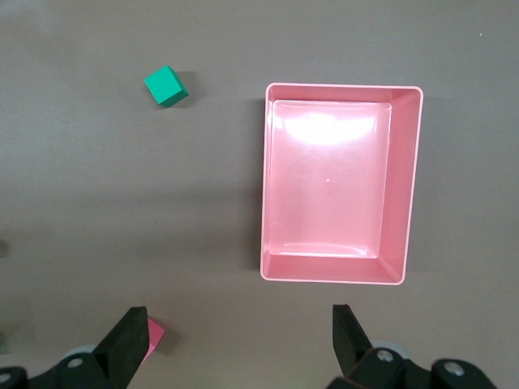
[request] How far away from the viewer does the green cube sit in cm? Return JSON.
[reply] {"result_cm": 53.4}
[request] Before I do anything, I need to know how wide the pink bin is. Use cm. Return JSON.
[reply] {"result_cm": 25.7}
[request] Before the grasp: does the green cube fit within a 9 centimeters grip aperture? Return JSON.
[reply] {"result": true}
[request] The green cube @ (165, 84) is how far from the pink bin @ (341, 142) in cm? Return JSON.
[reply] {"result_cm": 33.3}
